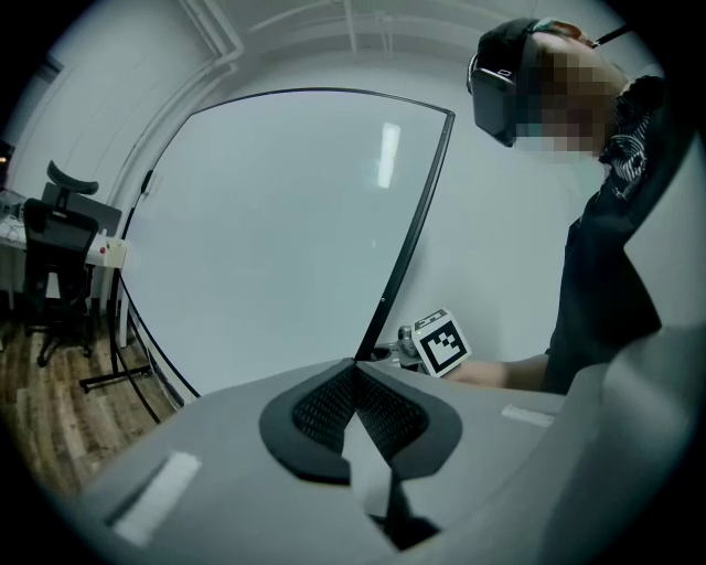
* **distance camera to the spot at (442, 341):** 189 millimeters
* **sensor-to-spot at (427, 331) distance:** 194 millimeters
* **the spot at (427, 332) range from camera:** 194 millimeters
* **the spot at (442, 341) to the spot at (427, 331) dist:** 24 millimeters
